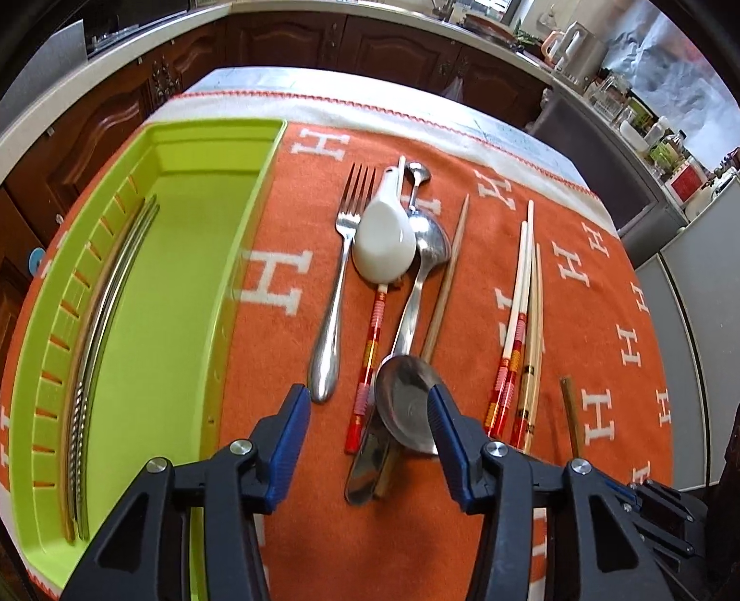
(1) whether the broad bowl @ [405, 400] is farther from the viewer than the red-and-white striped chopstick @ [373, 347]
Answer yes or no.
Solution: no
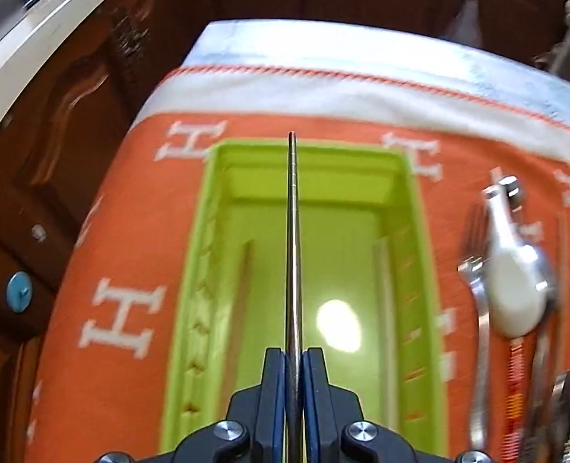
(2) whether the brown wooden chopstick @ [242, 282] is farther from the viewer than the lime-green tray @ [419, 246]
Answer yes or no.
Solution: yes
